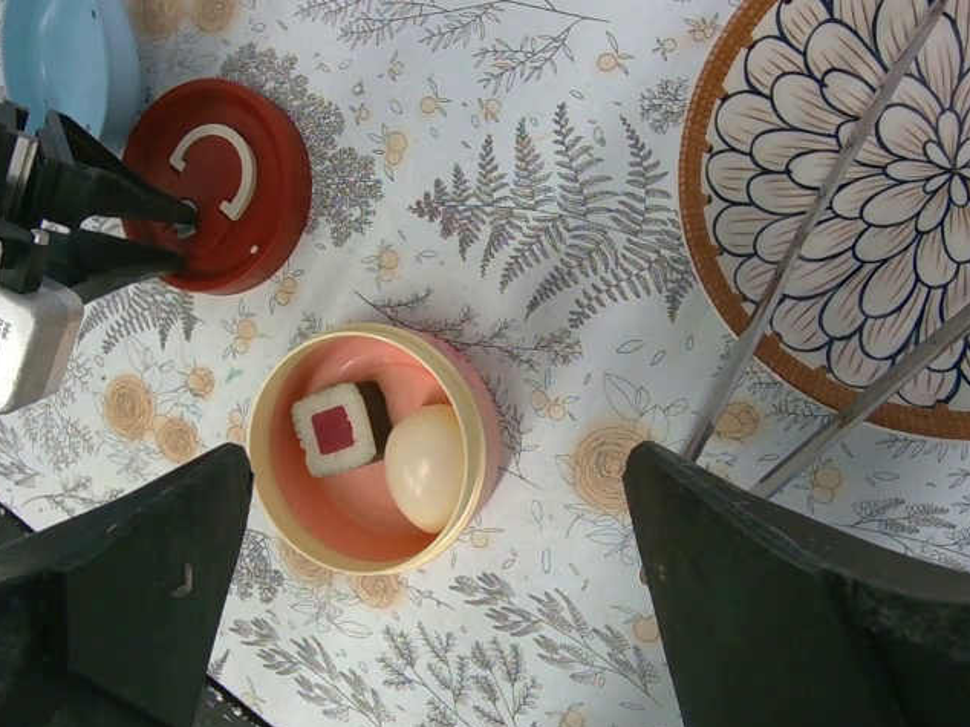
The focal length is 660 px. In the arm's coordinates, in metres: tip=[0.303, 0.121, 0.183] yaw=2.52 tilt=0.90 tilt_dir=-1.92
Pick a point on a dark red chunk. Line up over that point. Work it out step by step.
Dark red chunk: at (332, 429)
Where the gripper would land: (564, 404)
Gap right in the picture ≈ -0.109 m
Gap up in the picture ≈ -0.012 m
Picture right, in the arm's axes = (cos(yaw), sin(yaw)) = (cos(2.52), sin(2.52)) = (-0.813, 0.582)
Picture up, in the arm's axes = (-sin(yaw), cos(yaw)) = (-0.582, -0.813)
Move = gap right × picture right + gap up × picture up = -0.109 × (-0.813, 0.582) + (-0.012) × (-0.582, -0.813) = (0.096, -0.054) m
Target = tip + move = (0.303, 0.121) + (0.096, -0.054) = (0.399, 0.067) m
Length of the move = √(0.096² + (-0.054)²) = 0.110 m
Lined up to begin with (within 0.02 m)? 0.110 ≥ 0.02, so no
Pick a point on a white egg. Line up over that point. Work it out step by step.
White egg: at (423, 447)
Where the gripper would land: (564, 404)
Gap right in the picture ≈ -0.057 m
Gap up in the picture ≈ -0.017 m
Picture right, in the arm's axes = (cos(yaw), sin(yaw)) = (cos(2.52), sin(2.52)) = (-0.813, 0.582)
Picture up, in the arm's axes = (-sin(yaw), cos(yaw)) = (-0.582, -0.813)
Move = gap right × picture right + gap up × picture up = -0.057 × (-0.813, 0.582) + (-0.017) × (-0.582, -0.813) = (0.056, -0.019) m
Target = tip + move = (0.303, 0.121) + (0.056, -0.019) = (0.359, 0.102) m
Length of the move = √(0.056² + (-0.019)²) = 0.059 m
Lined up to begin with (within 0.02 m)? 0.059 ≥ 0.02, so no
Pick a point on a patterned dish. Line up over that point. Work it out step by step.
Patterned dish: at (963, 182)
Where the gripper would land: (564, 404)
Gap right in the picture ≈ 0.157 m
Gap up in the picture ≈ 0.089 m
Picture right, in the arm's axes = (cos(yaw), sin(yaw)) = (cos(2.52), sin(2.52)) = (-0.813, 0.582)
Picture up, in the arm's axes = (-sin(yaw), cos(yaw)) = (-0.582, -0.813)
Move = gap right × picture right + gap up × picture up = 0.157 × (-0.813, 0.582) + 0.089 × (-0.582, -0.813) = (-0.179, 0.019) m
Target = tip + move = (0.303, 0.121) + (-0.179, 0.019) = (0.124, 0.140) m
Length of the move = √((-0.179)² + 0.019²) = 0.180 m
Lined up to begin with (within 0.02 m)? 0.180 ≥ 0.02, so no
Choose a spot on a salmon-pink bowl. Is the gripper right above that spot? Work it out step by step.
Salmon-pink bowl: at (341, 524)
Where the gripper would land: (564, 404)
Gap right in the picture ≈ -0.105 m
Gap up in the picture ≈ -0.059 m
Picture right, in the arm's axes = (cos(yaw), sin(yaw)) = (cos(2.52), sin(2.52)) = (-0.813, 0.582)
Picture up, in the arm's axes = (-sin(yaw), cos(yaw)) = (-0.582, -0.813)
Move = gap right × picture right + gap up × picture up = -0.105 × (-0.813, 0.582) + (-0.059) × (-0.582, -0.813) = (0.120, -0.013) m
Target = tip + move = (0.303, 0.121) + (0.120, -0.013) = (0.423, 0.108) m
Length of the move = √(0.120² + (-0.013)²) = 0.121 m
Lined up (within 0.02 m)? 0.121 ≥ 0.02, so no
